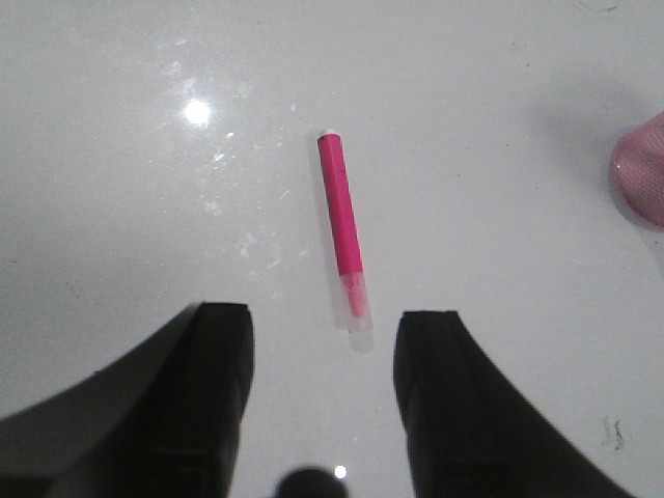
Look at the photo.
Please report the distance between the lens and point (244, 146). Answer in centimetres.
34.0 cm

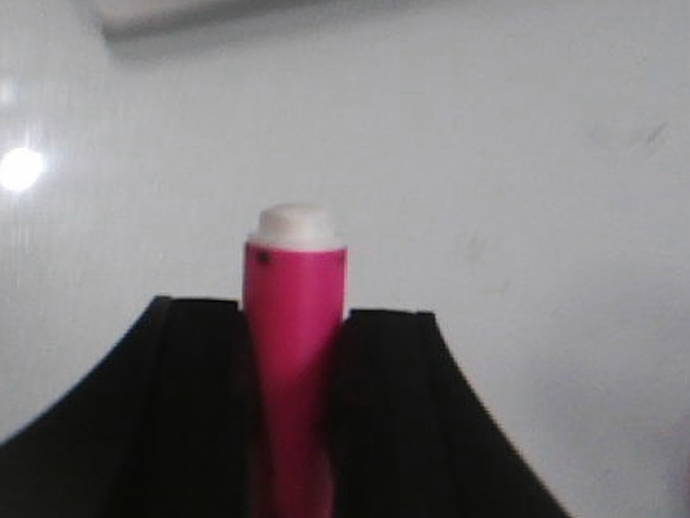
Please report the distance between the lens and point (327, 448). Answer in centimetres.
11.2 cm

